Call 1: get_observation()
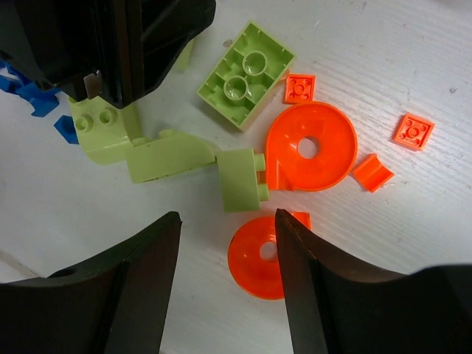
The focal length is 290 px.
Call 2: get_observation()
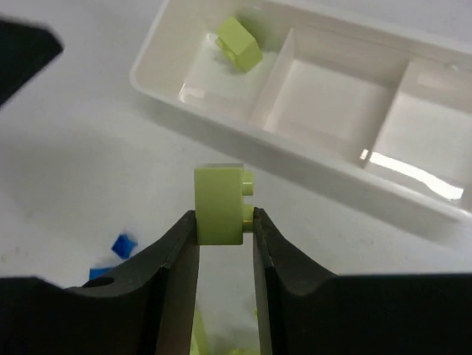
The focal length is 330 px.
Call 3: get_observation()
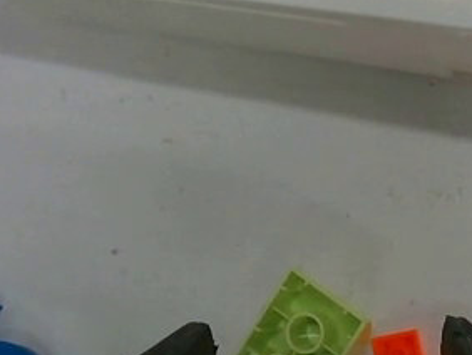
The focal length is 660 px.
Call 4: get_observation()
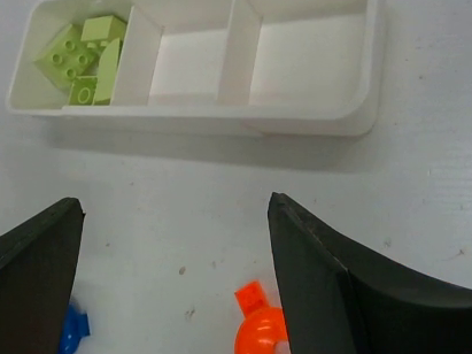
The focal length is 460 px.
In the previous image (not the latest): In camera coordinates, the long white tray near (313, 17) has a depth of 0.189 m.
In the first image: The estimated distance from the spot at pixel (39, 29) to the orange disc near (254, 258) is 0.142 m.
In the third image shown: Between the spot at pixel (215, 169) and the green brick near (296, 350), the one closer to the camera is the green brick near (296, 350).
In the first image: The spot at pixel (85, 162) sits 0.194 m from the camera.
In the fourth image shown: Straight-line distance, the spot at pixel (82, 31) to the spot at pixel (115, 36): 0.044 m.
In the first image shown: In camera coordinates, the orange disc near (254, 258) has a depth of 0.171 m.
